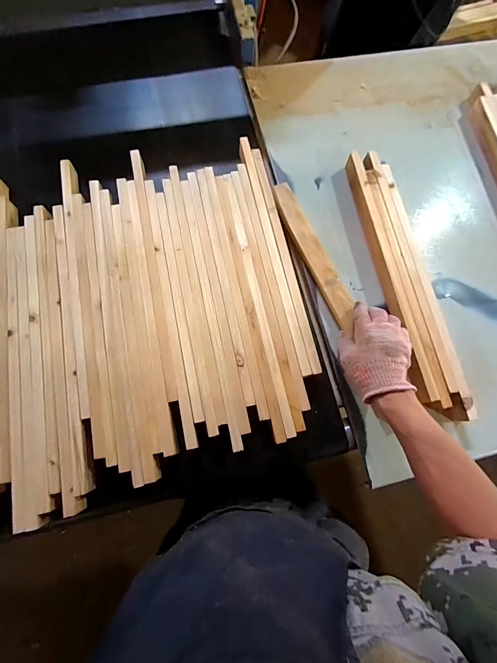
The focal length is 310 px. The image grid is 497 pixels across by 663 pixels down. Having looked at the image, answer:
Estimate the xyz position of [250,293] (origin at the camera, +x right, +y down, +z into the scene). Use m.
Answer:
(0.003, -0.067, 0.543)

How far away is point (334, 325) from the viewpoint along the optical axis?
56.0 cm

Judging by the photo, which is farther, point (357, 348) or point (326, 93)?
point (326, 93)

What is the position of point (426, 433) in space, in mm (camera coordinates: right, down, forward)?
(232, 133, 404)

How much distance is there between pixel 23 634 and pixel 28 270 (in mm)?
1395

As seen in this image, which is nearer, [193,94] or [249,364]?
[249,364]

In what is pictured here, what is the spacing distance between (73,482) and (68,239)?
1.325 ft

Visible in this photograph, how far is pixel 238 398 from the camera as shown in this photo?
494 mm

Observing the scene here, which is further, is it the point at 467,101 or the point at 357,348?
the point at 467,101

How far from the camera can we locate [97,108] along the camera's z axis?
0.727 m

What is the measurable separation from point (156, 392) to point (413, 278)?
48.2 centimetres

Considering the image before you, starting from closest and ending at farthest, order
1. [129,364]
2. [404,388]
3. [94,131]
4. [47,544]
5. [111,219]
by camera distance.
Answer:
[404,388] → [129,364] → [111,219] → [94,131] → [47,544]

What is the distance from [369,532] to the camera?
4.396 feet

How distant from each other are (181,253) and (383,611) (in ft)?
1.733

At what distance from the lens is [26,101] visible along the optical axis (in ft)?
2.323

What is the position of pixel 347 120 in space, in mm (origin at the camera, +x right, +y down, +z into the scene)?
(214, -457, 671)

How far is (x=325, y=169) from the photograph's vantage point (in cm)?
64.6

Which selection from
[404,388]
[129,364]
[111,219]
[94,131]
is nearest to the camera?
[404,388]

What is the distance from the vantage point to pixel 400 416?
1.392ft

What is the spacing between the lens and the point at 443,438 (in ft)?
1.301

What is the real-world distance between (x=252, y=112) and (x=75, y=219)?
45.1 centimetres

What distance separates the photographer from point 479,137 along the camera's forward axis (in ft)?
2.191

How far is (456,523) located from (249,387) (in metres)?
0.308
